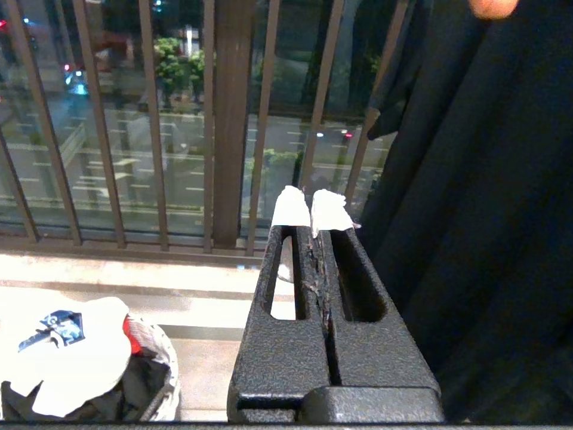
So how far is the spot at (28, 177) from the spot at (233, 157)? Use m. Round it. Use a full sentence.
The Euclidean distance from the spot at (28, 177) to the spot at (233, 157) measures 0.59 m.
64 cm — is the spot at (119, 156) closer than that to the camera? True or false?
False
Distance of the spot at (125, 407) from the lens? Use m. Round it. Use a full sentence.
The spot at (125, 407) sits 0.76 m from the camera.
